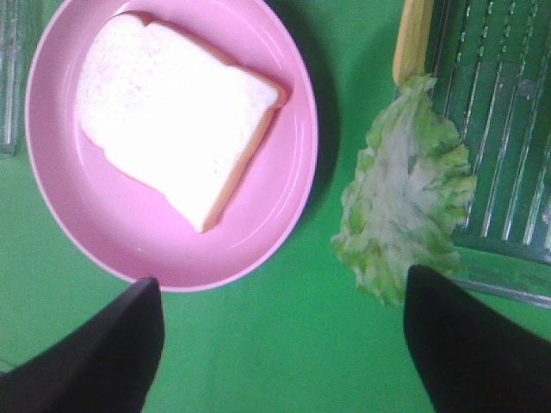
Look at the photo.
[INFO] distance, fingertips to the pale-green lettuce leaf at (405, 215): 0.123 m
